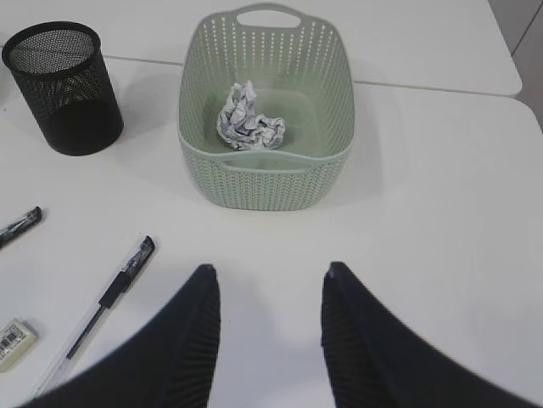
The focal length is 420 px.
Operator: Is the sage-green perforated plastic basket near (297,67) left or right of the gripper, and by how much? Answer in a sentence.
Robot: The lateral shift required before the jaws line up with the sage-green perforated plastic basket is 41 mm to the right.
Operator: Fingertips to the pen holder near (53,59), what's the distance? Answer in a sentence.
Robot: Measured from the fingertips, the pen holder near (53,59) is 403 mm away.
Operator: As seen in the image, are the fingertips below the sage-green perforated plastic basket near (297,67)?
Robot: Yes.
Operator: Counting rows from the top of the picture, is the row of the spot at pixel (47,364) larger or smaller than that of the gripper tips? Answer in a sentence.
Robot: The row number is larger for the spot at pixel (47,364).
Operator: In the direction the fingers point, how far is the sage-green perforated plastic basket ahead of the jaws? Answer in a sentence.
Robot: In the pointing direction, the distance still to close between the jaws and the sage-green perforated plastic basket is 401 mm.
